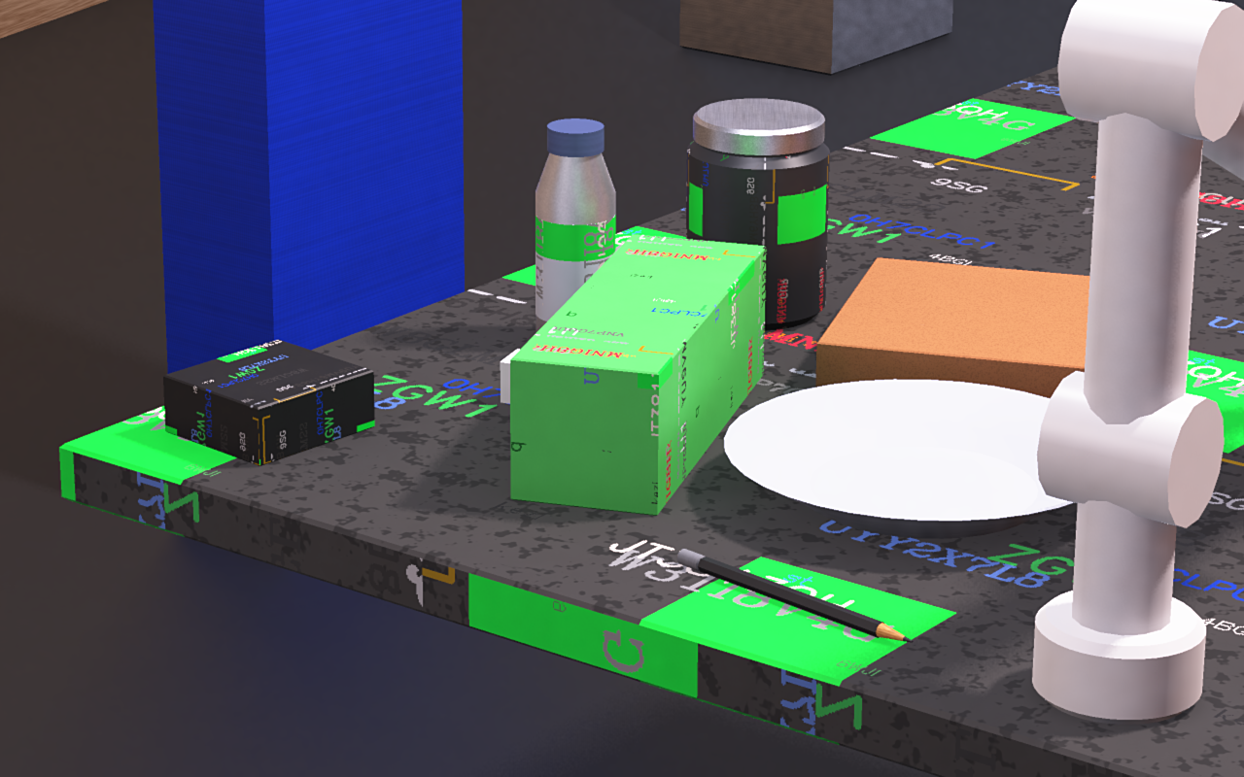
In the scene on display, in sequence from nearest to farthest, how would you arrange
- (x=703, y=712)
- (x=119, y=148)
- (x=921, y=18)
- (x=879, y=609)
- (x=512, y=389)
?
(x=879, y=609) < (x=512, y=389) < (x=703, y=712) < (x=119, y=148) < (x=921, y=18)

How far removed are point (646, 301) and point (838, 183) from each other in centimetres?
48.0

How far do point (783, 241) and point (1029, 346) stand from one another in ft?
0.541

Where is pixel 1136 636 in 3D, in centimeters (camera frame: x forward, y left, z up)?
(141.2, -21.0, -10.1)

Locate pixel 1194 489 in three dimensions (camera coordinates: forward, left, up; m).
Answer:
(1.397, -0.231, -0.041)

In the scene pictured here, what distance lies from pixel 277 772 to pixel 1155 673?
1.522 meters

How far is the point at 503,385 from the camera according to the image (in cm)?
177.2

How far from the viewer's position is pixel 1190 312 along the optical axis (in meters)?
1.381

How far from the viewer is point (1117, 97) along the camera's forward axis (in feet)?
4.400

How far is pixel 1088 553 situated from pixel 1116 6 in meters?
0.225

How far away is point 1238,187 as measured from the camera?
2.156 metres

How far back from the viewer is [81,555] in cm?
326.6

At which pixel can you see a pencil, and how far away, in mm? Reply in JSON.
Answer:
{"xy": [788, 595], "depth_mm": 1526}

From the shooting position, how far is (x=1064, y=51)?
1347 mm

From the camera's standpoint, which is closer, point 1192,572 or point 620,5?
point 1192,572

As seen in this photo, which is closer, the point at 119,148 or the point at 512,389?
the point at 512,389

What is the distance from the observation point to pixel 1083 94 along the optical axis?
1.349 metres

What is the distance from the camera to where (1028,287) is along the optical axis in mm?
1863
